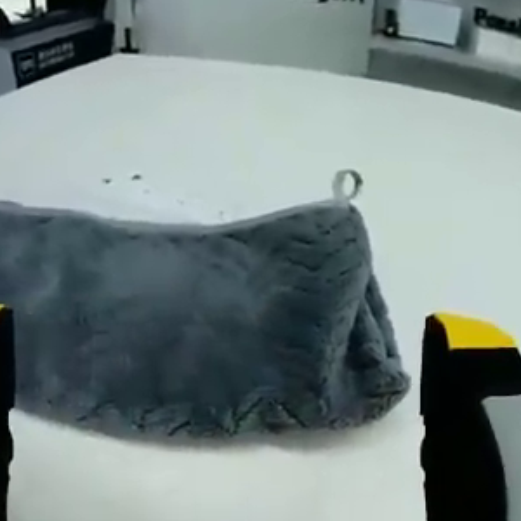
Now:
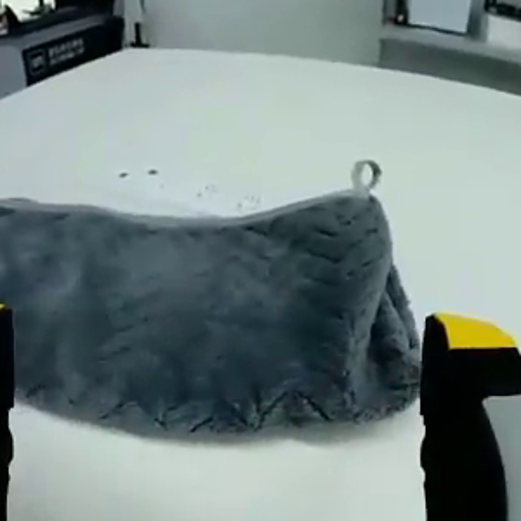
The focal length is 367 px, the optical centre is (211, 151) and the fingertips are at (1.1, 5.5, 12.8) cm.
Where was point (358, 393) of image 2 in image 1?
[334, 400]
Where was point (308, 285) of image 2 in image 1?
[286, 293]
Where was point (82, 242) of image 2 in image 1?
[64, 246]
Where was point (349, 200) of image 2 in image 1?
[329, 210]
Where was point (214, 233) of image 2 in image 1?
[195, 240]
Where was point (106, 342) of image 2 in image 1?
[84, 345]
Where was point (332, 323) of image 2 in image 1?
[309, 331]
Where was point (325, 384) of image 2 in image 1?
[300, 391]
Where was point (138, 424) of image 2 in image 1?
[115, 427]
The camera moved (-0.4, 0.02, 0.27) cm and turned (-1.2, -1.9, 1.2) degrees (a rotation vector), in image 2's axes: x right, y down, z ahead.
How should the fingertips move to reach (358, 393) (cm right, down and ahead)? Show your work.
Same point in image 1: (334, 400)
Lens distortion: too large to triangulate
Depth by eye ≈ 13.7 cm
Right of the camera ≈ 7.0 cm
Down from the camera ≈ 11.6 cm
Offset = (right, down, depth) - fingertips = (7.0, 11.6, 13.7) - (1.1, 5.5, 12.8) = (5.9, 6.1, 0.9) cm
If I closed now, would that point be between the fingertips? no
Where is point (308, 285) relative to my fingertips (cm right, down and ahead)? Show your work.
Same point in image 1: (286, 293)
Lens distortion: too large to triangulate
Depth by eye ≈ 20.4 cm
Right of the camera ≈ 5.8 cm
Down from the camera ≈ 8.0 cm
Offset = (right, down, depth) - fingertips = (5.8, 8.0, 20.4) - (1.1, 5.5, 12.8) = (4.7, 2.5, 7.6) cm
If I closed now, would that point be between the fingertips? no
